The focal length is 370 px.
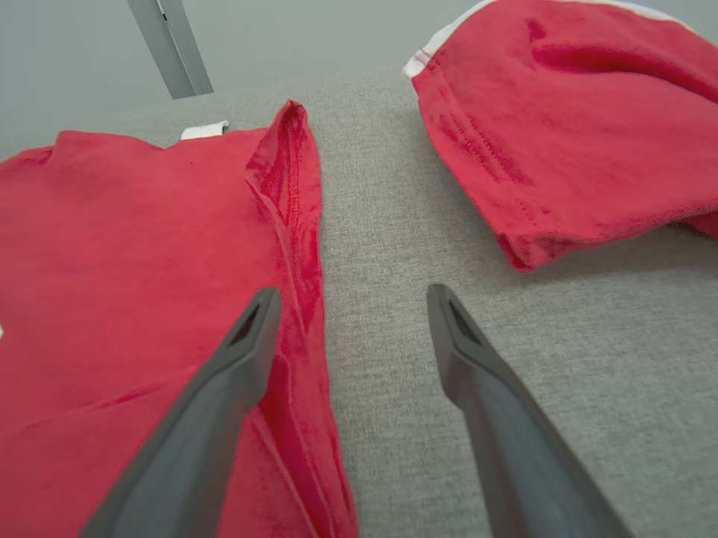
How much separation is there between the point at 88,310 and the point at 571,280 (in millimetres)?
192

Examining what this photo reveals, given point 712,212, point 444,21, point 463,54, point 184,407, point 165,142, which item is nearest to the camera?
point 184,407

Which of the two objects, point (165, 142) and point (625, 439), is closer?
point (625, 439)

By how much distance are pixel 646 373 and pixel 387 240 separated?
0.10 meters

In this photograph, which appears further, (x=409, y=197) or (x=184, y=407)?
(x=409, y=197)

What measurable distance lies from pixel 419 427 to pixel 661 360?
82 mm

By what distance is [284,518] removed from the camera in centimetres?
9.4

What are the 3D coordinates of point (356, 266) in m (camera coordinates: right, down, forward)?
(-0.001, -0.001, 0.153)

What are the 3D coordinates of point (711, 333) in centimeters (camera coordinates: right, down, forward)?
(12.0, 2.2, 12.6)

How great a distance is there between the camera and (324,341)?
0.13 metres

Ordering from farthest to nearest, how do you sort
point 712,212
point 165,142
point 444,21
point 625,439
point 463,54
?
1. point 444,21
2. point 165,142
3. point 463,54
4. point 712,212
5. point 625,439

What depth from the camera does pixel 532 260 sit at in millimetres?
124

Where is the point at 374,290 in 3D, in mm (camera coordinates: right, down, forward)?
(6, 8, 145)

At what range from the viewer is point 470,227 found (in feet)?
0.54

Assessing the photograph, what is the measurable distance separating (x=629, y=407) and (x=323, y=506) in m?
0.10

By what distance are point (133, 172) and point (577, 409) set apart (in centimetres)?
22.8

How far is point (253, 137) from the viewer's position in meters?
0.22

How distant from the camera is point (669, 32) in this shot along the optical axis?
7.29 inches

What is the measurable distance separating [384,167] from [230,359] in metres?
0.15

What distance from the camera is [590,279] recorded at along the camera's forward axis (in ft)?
0.47

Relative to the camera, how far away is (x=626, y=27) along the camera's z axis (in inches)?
7.08

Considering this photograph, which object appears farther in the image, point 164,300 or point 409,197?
point 409,197

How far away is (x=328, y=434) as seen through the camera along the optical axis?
0.348 ft
